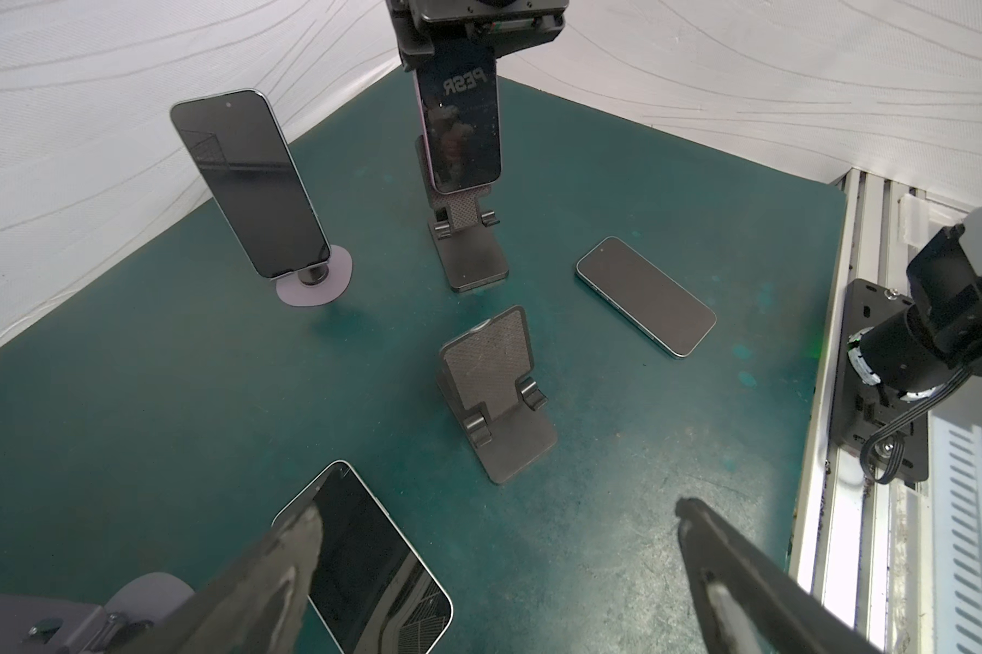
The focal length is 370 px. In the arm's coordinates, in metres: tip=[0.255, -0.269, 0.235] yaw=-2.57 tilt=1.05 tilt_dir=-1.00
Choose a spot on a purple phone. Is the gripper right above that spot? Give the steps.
Purple phone: pixel (462, 125)
Spot straight below the gripper: (497, 558)
Error right in the image ≈ -0.027 m
Error up in the image ≈ 0.298 m
Image right, in the arm's axes = (cos(yaw), sin(yaw)) = (cos(-2.57), sin(-2.57)) = (-0.841, -0.541)
Image up, in the arm's axes = (-sin(yaw), cos(yaw)) = (0.541, -0.841)
Move = error right × image right + error up × image up = -0.027 × (-0.841, -0.541) + 0.298 × (0.541, -0.841) = (0.184, -0.236) m
Goal = tip + move = (0.255, -0.269) + (0.184, -0.236) = (0.439, -0.505) m
Length of the move = √(0.184² + (-0.236)²) = 0.299 m
Lined up (within 0.02 m)? 0.299 ≥ 0.02, so no
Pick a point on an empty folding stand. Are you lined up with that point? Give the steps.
Empty folding stand: pixel (494, 397)
Spot straight below the gripper: (497, 558)
Error right in the image ≈ -0.001 m
Error up in the image ≈ 0.100 m
Image right, in the arm's axes = (cos(yaw), sin(yaw)) = (cos(-2.57), sin(-2.57)) = (-0.841, -0.541)
Image up, in the arm's axes = (-sin(yaw), cos(yaw)) = (0.541, -0.841)
Move = error right × image right + error up × image up = -0.001 × (-0.841, -0.541) + 0.100 × (0.541, -0.841) = (0.055, -0.084) m
Goal = tip + move = (0.255, -0.269) + (0.055, -0.084) = (0.310, -0.353) m
Length of the move = √(0.055² + (-0.084)²) = 0.100 m
Lined up (within 0.02 m)? 0.100 ≥ 0.02, so no
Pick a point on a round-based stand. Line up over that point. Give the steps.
Round-based stand: pixel (325, 284)
Spot straight below the gripper: (497, 558)
Error right in the image ≈ -0.192 m
Error up in the image ≈ 0.249 m
Image right, in the arm's axes = (cos(yaw), sin(yaw)) = (cos(-2.57), sin(-2.57)) = (-0.841, -0.541)
Image up, in the arm's axes = (-sin(yaw), cos(yaw)) = (0.541, -0.841)
Move = error right × image right + error up × image up = -0.192 × (-0.841, -0.541) + 0.249 × (0.541, -0.841) = (0.296, -0.106) m
Goal = tip + move = (0.255, -0.269) + (0.296, -0.106) = (0.551, -0.375) m
Length of the move = √(0.296² + (-0.106)²) = 0.314 m
Lined up before moving (within 0.02 m)? 0.314 ≥ 0.02, so no
